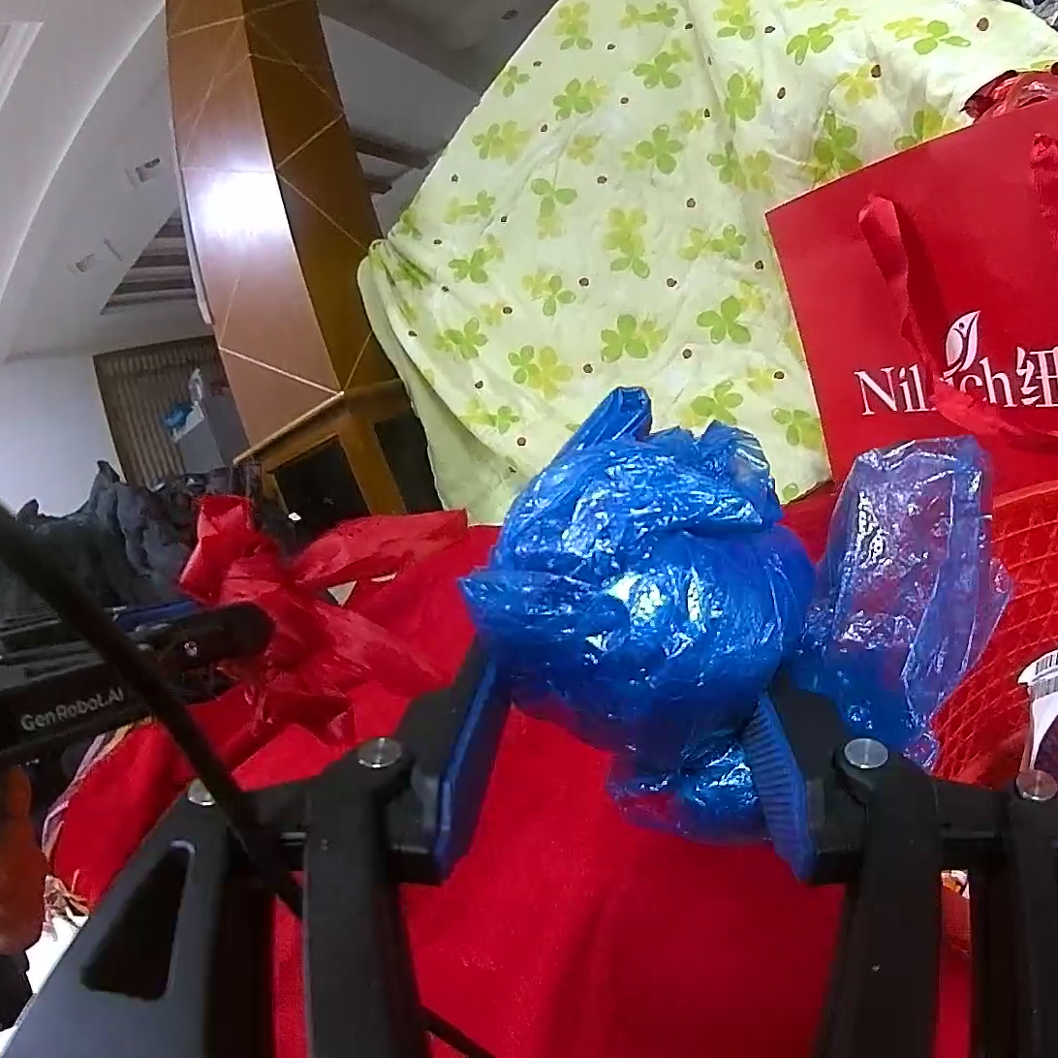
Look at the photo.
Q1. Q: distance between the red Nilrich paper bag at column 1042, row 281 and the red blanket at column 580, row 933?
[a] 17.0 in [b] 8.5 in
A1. a

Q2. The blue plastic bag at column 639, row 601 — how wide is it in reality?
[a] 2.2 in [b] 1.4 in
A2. a

